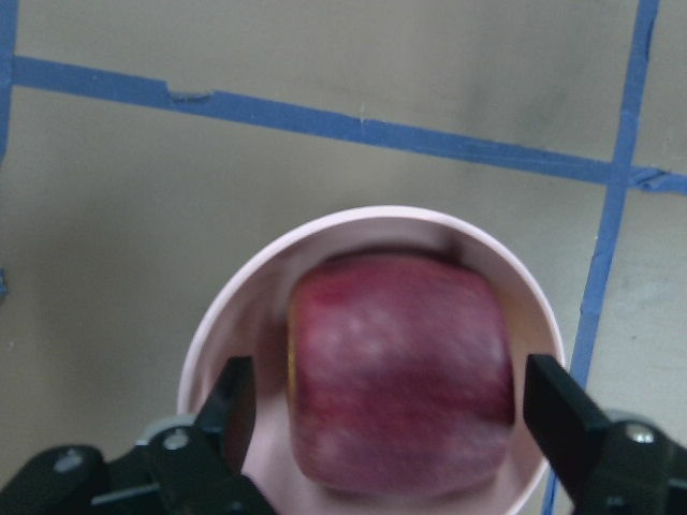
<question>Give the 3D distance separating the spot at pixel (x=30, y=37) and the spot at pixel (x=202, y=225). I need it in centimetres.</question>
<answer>Straight line: 8.4 cm.</answer>
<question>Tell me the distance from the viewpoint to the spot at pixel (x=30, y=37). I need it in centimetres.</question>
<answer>Close to 16.8 cm.</answer>
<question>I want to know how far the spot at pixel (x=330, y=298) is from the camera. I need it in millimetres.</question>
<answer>Around 149 mm.</answer>
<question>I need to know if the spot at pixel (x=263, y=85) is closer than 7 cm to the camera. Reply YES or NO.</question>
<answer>NO</answer>
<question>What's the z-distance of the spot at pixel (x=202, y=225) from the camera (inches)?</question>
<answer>About 7.4 in from the camera.</answer>
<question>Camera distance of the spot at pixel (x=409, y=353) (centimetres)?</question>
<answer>Looks like 14.1 cm.</answer>
